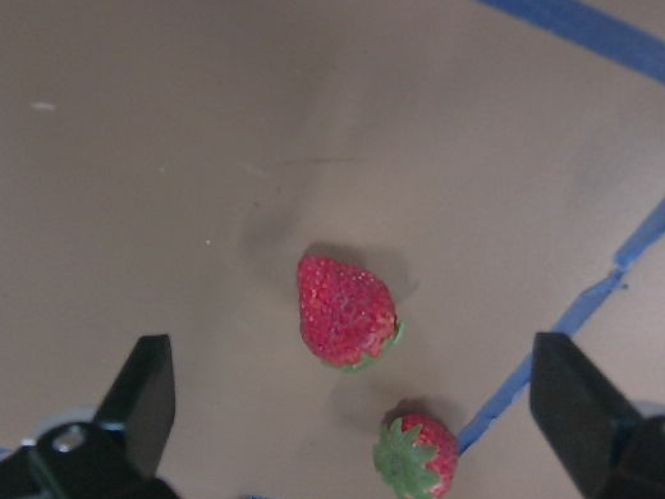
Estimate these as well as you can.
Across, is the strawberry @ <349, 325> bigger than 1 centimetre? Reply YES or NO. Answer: YES
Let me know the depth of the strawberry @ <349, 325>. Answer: About 17.8 centimetres.
